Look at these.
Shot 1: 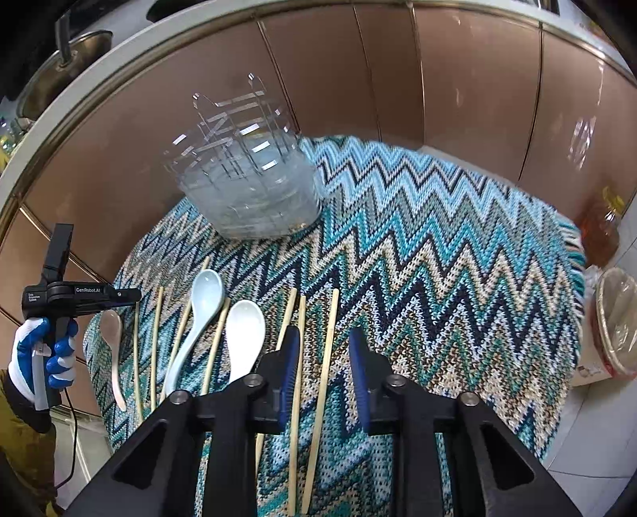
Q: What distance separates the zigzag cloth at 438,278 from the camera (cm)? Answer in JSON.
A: {"estimate_cm": 20.1}
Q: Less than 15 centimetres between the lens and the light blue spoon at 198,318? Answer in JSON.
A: {"estimate": false}
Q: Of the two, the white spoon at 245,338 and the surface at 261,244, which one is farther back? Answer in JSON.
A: {"estimate": "surface at 261,244"}
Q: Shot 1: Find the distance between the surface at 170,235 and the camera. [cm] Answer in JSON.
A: {"estimate_cm": 34.5}
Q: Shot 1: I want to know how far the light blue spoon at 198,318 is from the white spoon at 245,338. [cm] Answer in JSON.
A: {"estimate_cm": 6.8}
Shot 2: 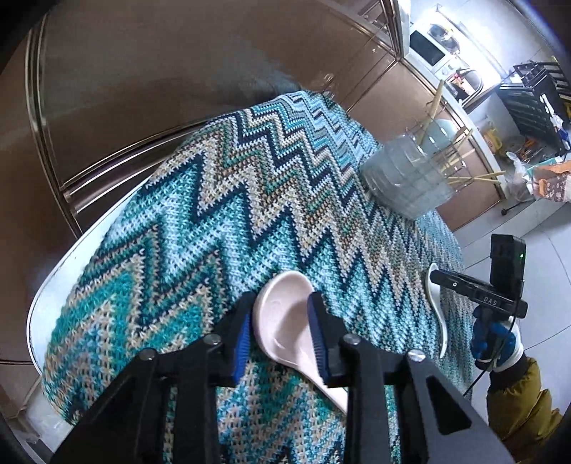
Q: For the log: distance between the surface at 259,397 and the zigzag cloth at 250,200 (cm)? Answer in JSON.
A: {"estimate_cm": 13.0}
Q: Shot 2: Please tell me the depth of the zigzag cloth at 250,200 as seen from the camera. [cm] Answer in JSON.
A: {"estimate_cm": 15.7}
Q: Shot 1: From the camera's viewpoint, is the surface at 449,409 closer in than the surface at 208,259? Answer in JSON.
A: {"estimate": true}
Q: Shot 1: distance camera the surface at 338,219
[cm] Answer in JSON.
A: {"estimate_cm": 26.9}
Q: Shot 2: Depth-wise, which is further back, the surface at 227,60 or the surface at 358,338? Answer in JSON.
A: {"estimate": "surface at 227,60"}
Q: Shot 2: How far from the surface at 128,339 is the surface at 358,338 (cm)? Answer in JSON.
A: {"estimate_cm": 10.3}
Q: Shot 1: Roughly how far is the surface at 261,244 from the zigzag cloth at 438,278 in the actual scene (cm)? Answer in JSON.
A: {"estimate_cm": 19.3}
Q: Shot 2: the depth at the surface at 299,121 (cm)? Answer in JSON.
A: {"estimate_cm": 26.0}
